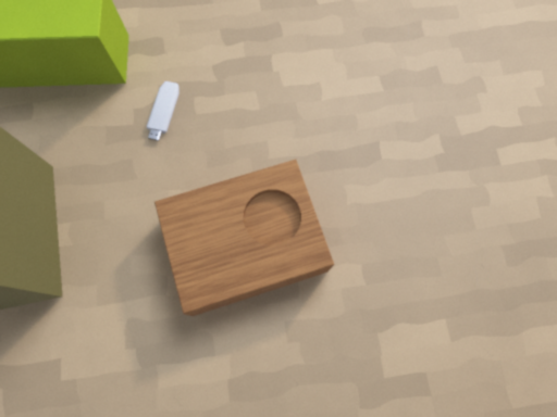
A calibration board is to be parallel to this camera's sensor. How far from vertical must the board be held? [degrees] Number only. 74
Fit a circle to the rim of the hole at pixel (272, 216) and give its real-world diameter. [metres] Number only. 0.034
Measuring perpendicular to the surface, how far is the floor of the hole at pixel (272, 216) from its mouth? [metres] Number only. 0.005
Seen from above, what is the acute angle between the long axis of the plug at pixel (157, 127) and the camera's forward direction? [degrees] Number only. 10
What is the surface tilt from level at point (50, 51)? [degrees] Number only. 90
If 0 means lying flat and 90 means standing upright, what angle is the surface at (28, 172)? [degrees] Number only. 90
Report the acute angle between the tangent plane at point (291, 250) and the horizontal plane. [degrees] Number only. 0
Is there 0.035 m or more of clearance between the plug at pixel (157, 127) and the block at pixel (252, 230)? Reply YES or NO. YES
